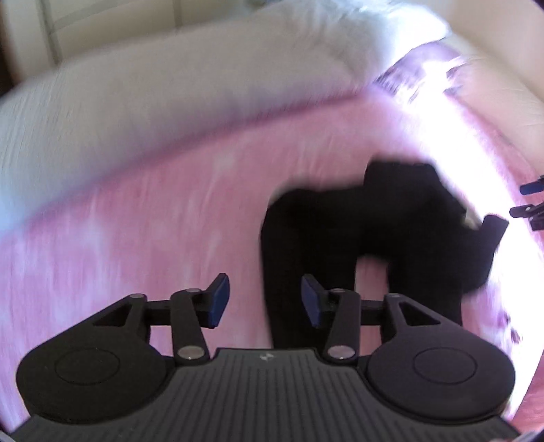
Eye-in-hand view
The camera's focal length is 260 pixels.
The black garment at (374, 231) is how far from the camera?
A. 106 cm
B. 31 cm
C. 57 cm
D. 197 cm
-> B. 31 cm
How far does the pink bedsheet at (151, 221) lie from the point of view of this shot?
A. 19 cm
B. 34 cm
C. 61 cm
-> B. 34 cm
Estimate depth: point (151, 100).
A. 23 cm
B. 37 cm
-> B. 37 cm
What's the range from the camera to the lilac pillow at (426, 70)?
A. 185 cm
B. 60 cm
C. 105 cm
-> B. 60 cm
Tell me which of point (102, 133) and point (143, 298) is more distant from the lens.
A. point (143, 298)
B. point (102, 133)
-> B. point (102, 133)
